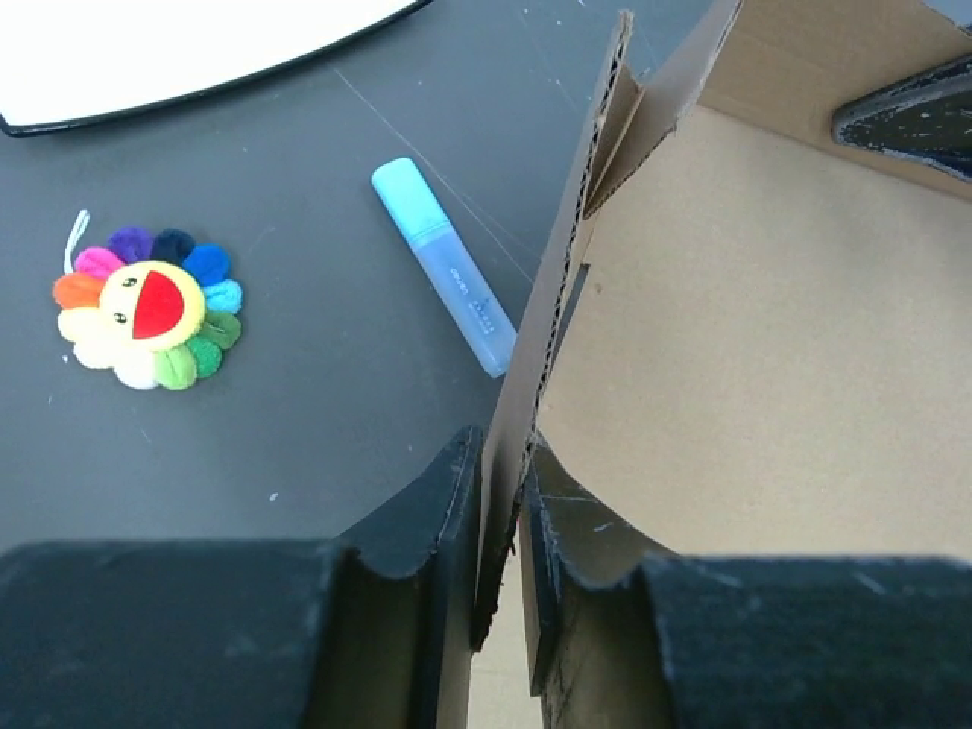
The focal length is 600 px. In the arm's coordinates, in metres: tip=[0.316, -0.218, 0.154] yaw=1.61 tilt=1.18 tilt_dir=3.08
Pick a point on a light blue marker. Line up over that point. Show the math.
Light blue marker: at (413, 205)
Spot straight below the gripper: (430, 488)
Gap right in the picture ≈ -0.016 m
Gap up in the picture ≈ 0.133 m
Picture right, in the arm's axes = (cos(yaw), sin(yaw)) = (cos(1.61), sin(1.61)) = (-0.039, 0.999)
Picture up, in the arm's axes = (-sin(yaw), cos(yaw)) = (-0.999, -0.039)
Move = gap right × picture right + gap up × picture up = -0.016 × (-0.039, 0.999) + 0.133 × (-0.999, -0.039) = (-0.132, -0.021) m
Goal = tip + move = (0.316, -0.218) + (-0.132, -0.021) = (0.184, -0.239) m
Length of the move = √((-0.132)² + (-0.021)²) = 0.134 m
Already lined up (within 0.02 m)? 0.134 ≥ 0.02, so no
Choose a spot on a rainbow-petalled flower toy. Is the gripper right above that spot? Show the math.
Rainbow-petalled flower toy: at (149, 302)
Spot straight below the gripper: (430, 488)
Gap right in the picture ≈ -0.124 m
Gap up in the picture ≈ 0.071 m
Picture right, in the arm's axes = (cos(yaw), sin(yaw)) = (cos(1.61), sin(1.61)) = (-0.039, 0.999)
Picture up, in the arm's axes = (-sin(yaw), cos(yaw)) = (-0.999, -0.039)
Move = gap right × picture right + gap up × picture up = -0.124 × (-0.039, 0.999) + 0.071 × (-0.999, -0.039) = (-0.066, -0.127) m
Goal = tip + move = (0.316, -0.218) + (-0.066, -0.127) = (0.250, -0.345) m
Length of the move = √((-0.066)² + (-0.127)²) = 0.143 m
Lined up (within 0.02 m)? 0.143 ≥ 0.02, so no
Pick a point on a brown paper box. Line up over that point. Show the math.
Brown paper box: at (757, 388)
Spot straight below the gripper: (430, 488)
Gap right in the picture ≈ 0.098 m
Gap up in the picture ≈ 0.027 m
Picture right, in the arm's axes = (cos(yaw), sin(yaw)) = (cos(1.61), sin(1.61)) = (-0.039, 0.999)
Picture up, in the arm's axes = (-sin(yaw), cos(yaw)) = (-0.999, -0.039)
Move = gap right × picture right + gap up × picture up = 0.098 × (-0.039, 0.999) + 0.027 × (-0.999, -0.039) = (-0.031, 0.097) m
Goal = tip + move = (0.316, -0.218) + (-0.031, 0.097) = (0.285, -0.121) m
Length of the move = √((-0.031)² + 0.097²) = 0.102 m
Already lined up (within 0.02 m)? 0.102 ≥ 0.02, so no
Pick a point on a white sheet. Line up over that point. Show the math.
White sheet: at (85, 59)
Spot straight below the gripper: (430, 488)
Gap right in the picture ≈ -0.167 m
Gap up in the picture ≈ 0.184 m
Picture right, in the arm's axes = (cos(yaw), sin(yaw)) = (cos(1.61), sin(1.61)) = (-0.039, 0.999)
Picture up, in the arm's axes = (-sin(yaw), cos(yaw)) = (-0.999, -0.039)
Move = gap right × picture right + gap up × picture up = -0.167 × (-0.039, 0.999) + 0.184 × (-0.999, -0.039) = (-0.177, -0.174) m
Goal = tip + move = (0.316, -0.218) + (-0.177, -0.174) = (0.139, -0.392) m
Length of the move = √((-0.177)² + (-0.174)²) = 0.248 m
Already lined up (within 0.02 m)? 0.248 ≥ 0.02, so no
